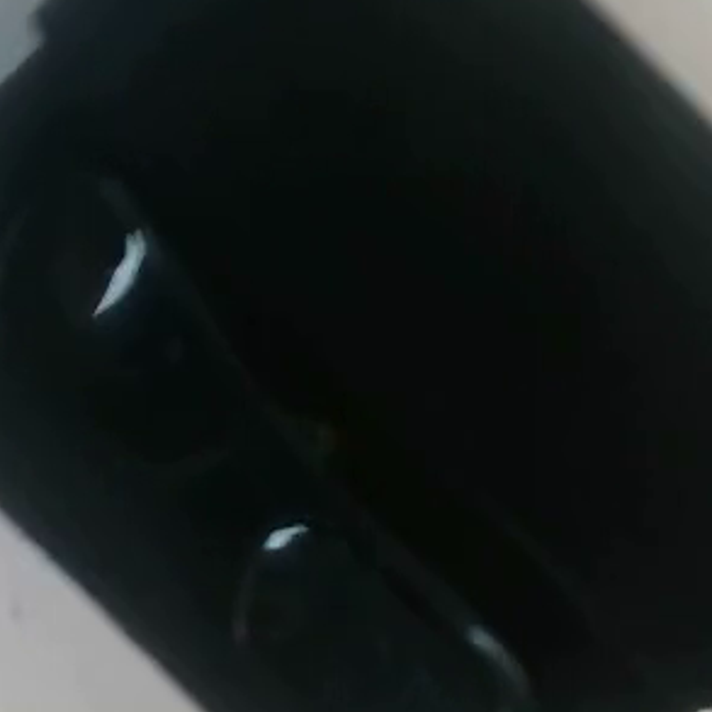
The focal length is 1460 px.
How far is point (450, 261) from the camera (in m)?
0.25
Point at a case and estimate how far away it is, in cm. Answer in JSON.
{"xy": [555, 222], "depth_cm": 24.6}
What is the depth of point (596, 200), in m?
0.24
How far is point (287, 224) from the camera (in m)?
0.26
